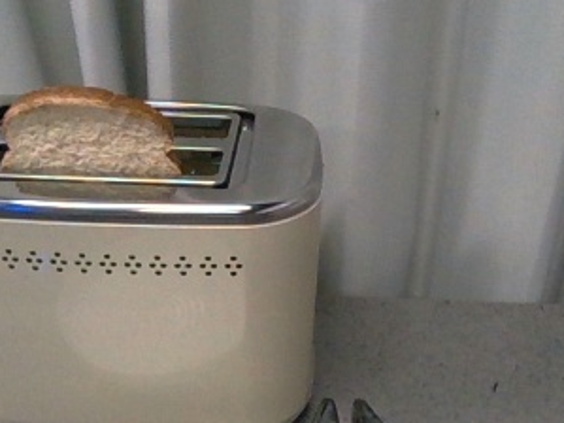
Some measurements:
Judging by the image, how wide do you think the bread at [61, 129] is, in centimetres? Return JSON.
=> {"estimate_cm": 4.7}
Give the 3D distance separating the toaster at [106, 308] and the bread at [61, 129]. (in centimetres) Return JSON.
=> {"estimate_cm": 10.1}
How long do you think the bread at [61, 129] is, in centimetres? Return JSON.
=> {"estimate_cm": 9.3}
